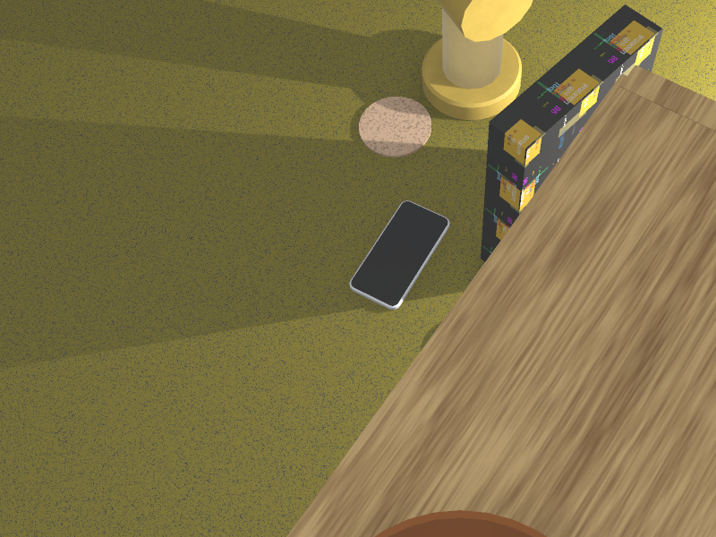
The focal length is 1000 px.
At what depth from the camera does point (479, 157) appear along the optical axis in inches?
52.17

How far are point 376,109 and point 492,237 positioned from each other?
29.4 cm

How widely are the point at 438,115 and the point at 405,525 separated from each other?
101.7cm

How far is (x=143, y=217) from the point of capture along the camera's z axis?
1.321m

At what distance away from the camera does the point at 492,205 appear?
44.26 inches

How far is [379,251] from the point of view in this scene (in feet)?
4.131

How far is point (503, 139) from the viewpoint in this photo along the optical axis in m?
1.005

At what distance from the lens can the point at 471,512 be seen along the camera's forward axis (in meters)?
0.399

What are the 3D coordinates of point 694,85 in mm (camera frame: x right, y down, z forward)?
(454, -247, 1353)

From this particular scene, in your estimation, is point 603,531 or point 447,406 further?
point 447,406

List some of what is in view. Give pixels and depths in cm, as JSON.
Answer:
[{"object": "phone", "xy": [399, 255], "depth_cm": 125.4}, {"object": "coaster", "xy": [395, 126], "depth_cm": 135.4}]

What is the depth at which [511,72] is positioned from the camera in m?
1.344

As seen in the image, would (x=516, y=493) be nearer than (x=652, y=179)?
Yes

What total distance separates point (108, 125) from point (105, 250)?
0.661 feet

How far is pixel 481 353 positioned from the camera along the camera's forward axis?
47.1 centimetres

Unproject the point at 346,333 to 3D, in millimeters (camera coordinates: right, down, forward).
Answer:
(-14, 79, 1217)

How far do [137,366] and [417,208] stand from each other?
40.2cm

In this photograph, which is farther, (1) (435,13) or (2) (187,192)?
(1) (435,13)
